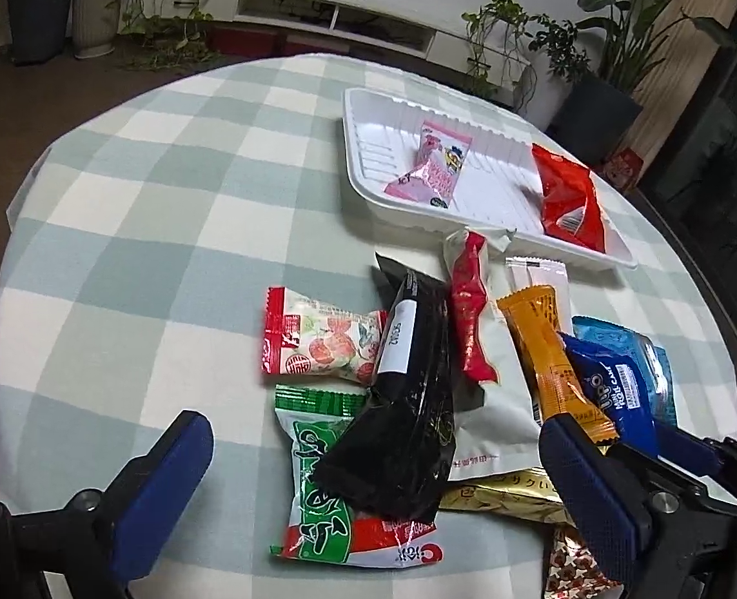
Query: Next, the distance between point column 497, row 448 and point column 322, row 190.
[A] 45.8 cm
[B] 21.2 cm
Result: [B] 21.2 cm
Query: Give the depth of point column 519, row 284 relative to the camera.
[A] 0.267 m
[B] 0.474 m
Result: [A] 0.267 m
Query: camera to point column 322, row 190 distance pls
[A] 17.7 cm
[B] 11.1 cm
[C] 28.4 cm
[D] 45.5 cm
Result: [C] 28.4 cm
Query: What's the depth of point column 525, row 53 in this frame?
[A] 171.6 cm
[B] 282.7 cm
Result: [A] 171.6 cm
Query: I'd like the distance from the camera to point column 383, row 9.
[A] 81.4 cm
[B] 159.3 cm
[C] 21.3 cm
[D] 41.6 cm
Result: [B] 159.3 cm
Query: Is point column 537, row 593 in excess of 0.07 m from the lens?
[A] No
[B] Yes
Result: [B] Yes
